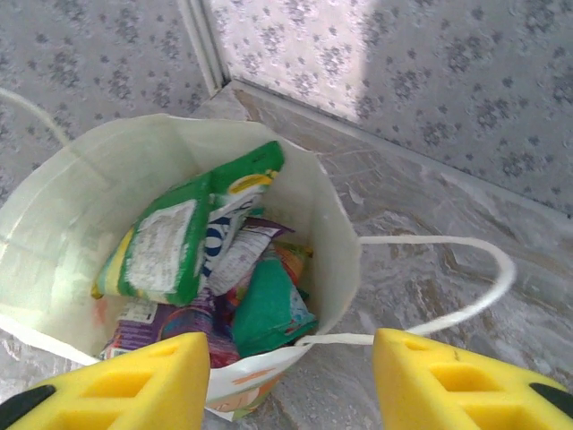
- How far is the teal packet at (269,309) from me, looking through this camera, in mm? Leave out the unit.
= 287
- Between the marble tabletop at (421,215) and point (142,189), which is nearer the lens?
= point (142,189)
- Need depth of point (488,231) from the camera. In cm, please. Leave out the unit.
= 45.9
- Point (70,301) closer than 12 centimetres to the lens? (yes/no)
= No
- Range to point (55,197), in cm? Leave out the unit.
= 24.8
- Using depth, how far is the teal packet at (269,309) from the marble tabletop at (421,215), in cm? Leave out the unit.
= 28.9
